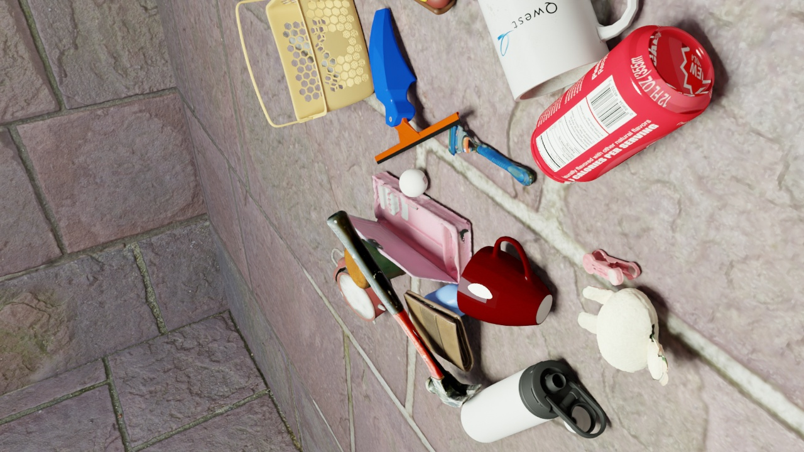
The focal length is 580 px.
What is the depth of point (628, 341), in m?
0.505
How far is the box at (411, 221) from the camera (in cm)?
83.5
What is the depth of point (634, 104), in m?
0.415
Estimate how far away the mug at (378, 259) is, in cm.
99.1
